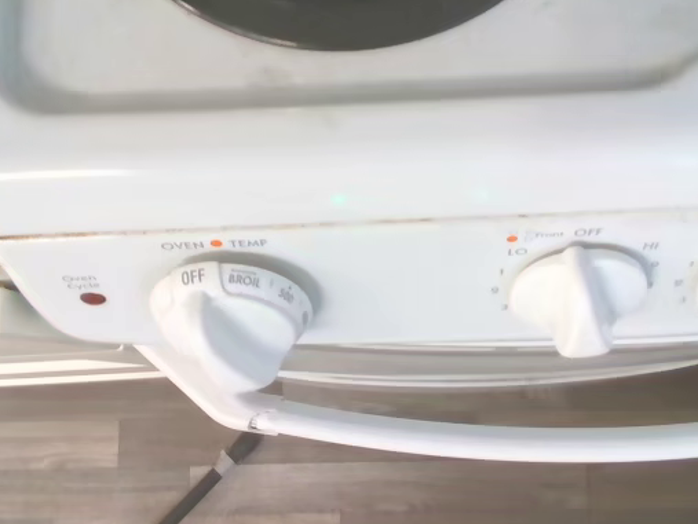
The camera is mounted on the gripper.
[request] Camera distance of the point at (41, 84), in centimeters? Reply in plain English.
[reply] The camera sees the point at (41, 84) at a depth of 27.6 cm.
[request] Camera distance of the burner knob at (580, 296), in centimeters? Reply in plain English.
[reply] The camera sees the burner knob at (580, 296) at a depth of 28.5 cm.
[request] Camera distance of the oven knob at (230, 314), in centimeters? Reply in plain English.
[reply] The camera sees the oven knob at (230, 314) at a depth of 30.5 cm.
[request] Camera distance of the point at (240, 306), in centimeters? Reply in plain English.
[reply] The camera sees the point at (240, 306) at a depth of 30.1 cm.
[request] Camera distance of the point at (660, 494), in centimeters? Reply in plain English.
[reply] The camera sees the point at (660, 494) at a depth of 112.5 cm.
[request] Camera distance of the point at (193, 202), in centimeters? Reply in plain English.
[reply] The camera sees the point at (193, 202) at a depth of 27.6 cm.
